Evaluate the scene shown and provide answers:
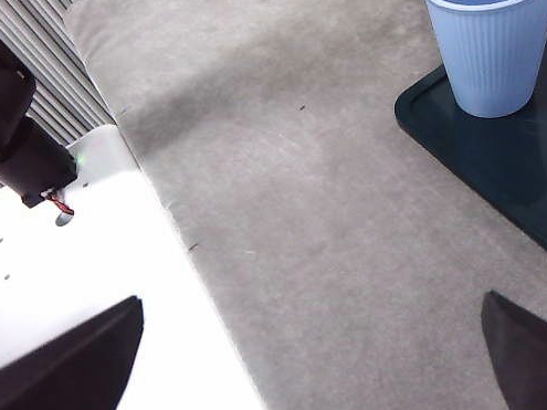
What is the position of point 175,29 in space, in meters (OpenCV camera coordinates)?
(-0.119, -0.213, 0.610)

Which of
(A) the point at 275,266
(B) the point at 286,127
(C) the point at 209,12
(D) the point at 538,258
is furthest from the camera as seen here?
(C) the point at 209,12

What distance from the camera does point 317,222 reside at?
0.370 m

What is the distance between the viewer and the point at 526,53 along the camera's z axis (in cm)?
30.2

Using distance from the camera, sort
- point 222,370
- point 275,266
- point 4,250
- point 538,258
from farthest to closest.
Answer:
point 4,250 → point 275,266 → point 222,370 → point 538,258

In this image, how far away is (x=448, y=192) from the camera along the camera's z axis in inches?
13.45

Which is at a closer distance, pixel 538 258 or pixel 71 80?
pixel 538 258

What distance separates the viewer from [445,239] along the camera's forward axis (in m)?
0.323

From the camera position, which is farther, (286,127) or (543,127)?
(286,127)

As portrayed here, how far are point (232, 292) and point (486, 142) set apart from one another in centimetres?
21.3

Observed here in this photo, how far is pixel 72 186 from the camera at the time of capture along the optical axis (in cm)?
50.4

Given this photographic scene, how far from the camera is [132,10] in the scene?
2.230ft

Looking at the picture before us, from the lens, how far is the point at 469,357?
279 millimetres

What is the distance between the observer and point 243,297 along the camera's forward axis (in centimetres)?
35.8

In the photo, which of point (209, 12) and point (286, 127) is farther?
point (209, 12)

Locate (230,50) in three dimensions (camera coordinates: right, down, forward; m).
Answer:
(-0.047, -0.168, 0.541)

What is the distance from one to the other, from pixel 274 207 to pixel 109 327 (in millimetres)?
289

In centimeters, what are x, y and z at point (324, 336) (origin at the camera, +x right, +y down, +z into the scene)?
(3.3, 8.4, 31.9)

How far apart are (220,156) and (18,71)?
0.182 metres

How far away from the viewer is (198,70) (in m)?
0.541

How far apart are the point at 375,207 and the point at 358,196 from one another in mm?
17

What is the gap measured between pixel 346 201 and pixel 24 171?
29.7cm

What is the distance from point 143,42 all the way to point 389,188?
0.401 m
